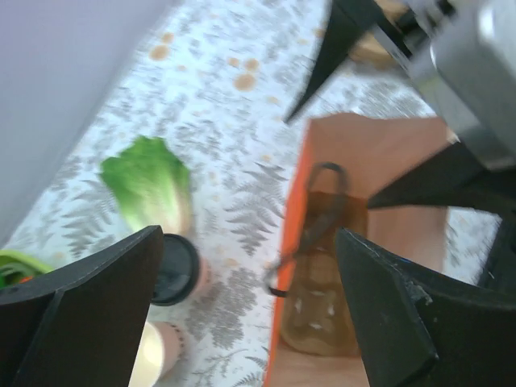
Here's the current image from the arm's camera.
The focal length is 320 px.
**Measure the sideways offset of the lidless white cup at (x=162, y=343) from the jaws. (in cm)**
Left 10.4 centimetres.

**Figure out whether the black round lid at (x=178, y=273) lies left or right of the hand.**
Left.

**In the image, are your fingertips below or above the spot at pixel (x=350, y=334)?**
Above.

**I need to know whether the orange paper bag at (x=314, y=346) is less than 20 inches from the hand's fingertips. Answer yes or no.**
Yes.

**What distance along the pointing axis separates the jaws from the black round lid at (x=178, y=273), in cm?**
~9.0 centimetres.

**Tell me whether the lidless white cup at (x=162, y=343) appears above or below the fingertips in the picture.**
Below.

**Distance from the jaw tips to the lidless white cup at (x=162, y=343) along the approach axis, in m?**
~0.022 metres.

